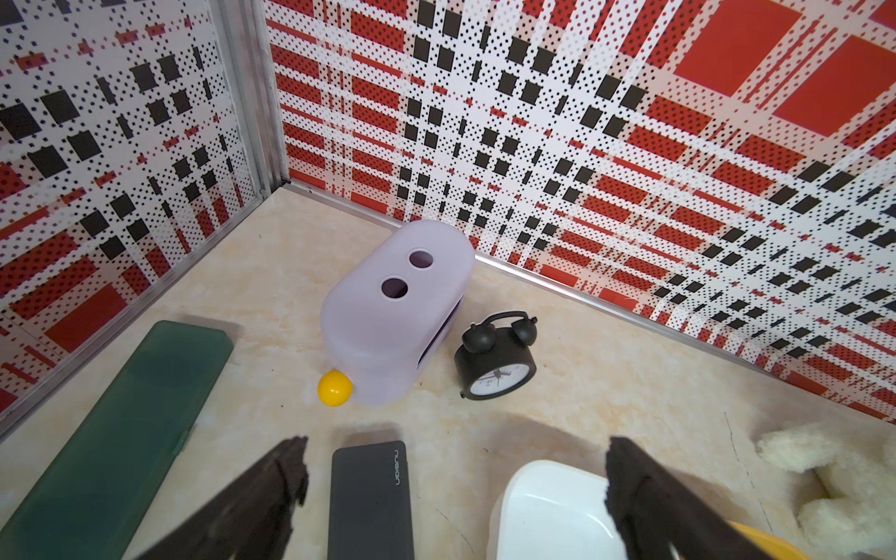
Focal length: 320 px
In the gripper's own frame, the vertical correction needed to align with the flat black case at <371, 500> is 20cm down.
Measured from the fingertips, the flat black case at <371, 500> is 24cm away.
